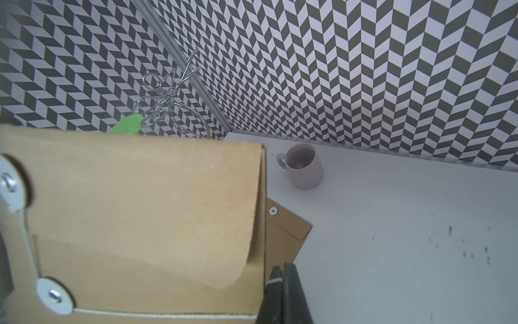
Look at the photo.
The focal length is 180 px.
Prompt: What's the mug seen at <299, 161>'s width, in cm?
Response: 9.0 centimetres

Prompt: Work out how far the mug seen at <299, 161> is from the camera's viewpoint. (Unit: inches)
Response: 21.8 inches

